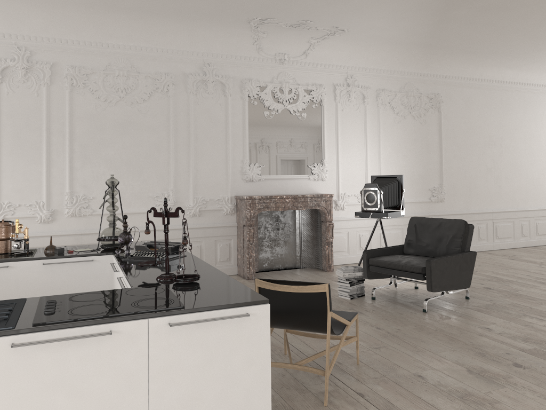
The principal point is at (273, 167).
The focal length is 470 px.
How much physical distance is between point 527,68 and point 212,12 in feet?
22.9

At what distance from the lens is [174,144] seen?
7.08 m

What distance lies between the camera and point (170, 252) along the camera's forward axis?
11.6 ft

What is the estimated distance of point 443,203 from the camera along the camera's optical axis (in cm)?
907

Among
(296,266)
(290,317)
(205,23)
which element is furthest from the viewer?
(296,266)

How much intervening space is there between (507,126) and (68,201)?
847 centimetres

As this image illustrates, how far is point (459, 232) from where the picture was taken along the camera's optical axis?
567cm

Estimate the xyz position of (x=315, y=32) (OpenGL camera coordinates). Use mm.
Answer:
(683, 2145, -7501)

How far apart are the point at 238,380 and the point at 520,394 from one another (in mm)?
2135

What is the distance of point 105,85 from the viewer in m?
6.74

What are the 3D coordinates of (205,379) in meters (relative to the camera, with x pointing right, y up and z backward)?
(-0.31, -0.96, -2.15)

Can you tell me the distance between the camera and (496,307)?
5.31 meters

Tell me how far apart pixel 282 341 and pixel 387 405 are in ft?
4.60

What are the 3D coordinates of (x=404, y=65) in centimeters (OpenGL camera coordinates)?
(245, 189, -876)

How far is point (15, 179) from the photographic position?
20.5 feet

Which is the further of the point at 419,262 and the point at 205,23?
the point at 205,23

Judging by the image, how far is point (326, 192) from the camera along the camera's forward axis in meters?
8.08

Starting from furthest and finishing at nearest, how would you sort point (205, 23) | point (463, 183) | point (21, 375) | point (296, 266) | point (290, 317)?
point (463, 183), point (296, 266), point (205, 23), point (290, 317), point (21, 375)

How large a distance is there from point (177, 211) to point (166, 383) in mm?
975

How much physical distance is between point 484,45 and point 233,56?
449 cm

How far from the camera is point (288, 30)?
24.2ft

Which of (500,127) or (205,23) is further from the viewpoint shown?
(500,127)

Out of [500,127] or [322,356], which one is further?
[500,127]
